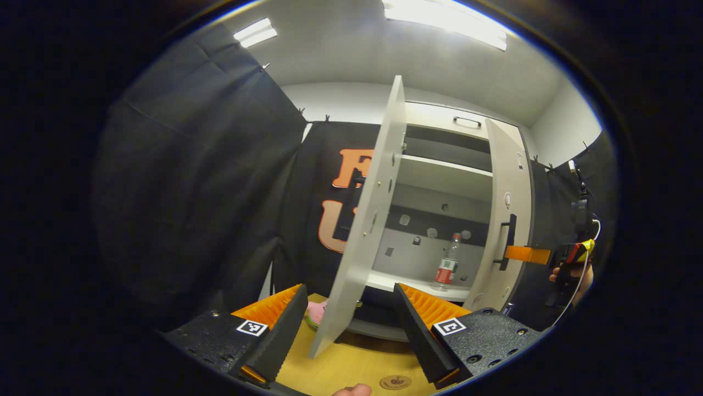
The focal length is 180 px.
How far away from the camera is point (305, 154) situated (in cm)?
108.3

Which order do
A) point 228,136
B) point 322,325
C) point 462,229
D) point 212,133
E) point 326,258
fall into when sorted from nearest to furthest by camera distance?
point 322,325 < point 212,133 < point 228,136 < point 462,229 < point 326,258

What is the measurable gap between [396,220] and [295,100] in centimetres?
234.6

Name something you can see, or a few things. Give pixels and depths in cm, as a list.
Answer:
- bottle [447,264]: 45.4 cm

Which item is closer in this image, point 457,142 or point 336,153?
point 457,142

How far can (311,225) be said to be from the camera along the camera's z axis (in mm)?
981

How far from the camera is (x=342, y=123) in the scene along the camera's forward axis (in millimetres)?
1156

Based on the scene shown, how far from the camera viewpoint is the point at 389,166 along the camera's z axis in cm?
35.2

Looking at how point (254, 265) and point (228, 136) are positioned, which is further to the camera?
point (254, 265)

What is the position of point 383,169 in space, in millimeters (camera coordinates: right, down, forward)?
(59, -64, 304)

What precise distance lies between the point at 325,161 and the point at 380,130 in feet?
2.701

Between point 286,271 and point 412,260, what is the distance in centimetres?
69.7

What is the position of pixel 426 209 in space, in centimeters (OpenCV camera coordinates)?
(32.7, 4.2, 70.6)

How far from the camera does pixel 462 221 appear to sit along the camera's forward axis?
0.644 m

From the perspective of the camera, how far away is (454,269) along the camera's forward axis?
444mm

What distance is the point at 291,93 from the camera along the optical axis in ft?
6.826

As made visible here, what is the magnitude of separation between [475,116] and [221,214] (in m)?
1.100

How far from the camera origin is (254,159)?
2.364 feet
